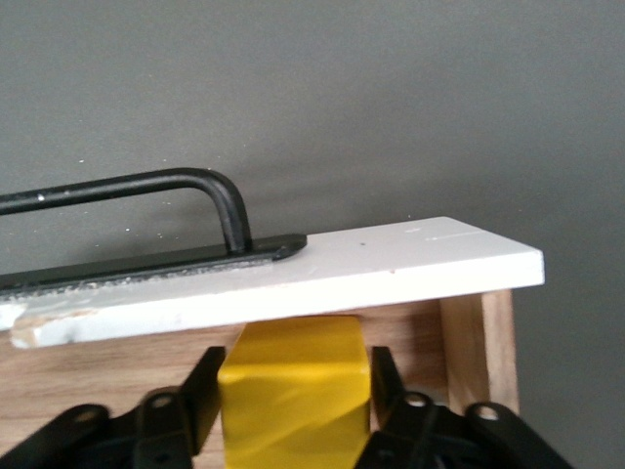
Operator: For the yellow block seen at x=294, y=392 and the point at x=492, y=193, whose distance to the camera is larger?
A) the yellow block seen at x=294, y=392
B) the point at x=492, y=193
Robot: B) the point at x=492, y=193
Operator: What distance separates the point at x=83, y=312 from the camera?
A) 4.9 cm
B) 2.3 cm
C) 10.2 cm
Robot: C) 10.2 cm
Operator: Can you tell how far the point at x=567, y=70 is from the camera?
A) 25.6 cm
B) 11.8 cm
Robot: A) 25.6 cm
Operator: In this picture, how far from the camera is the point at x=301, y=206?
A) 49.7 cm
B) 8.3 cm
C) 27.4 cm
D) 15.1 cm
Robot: C) 27.4 cm
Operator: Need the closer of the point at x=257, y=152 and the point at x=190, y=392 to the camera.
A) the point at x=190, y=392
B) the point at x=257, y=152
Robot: A) the point at x=190, y=392
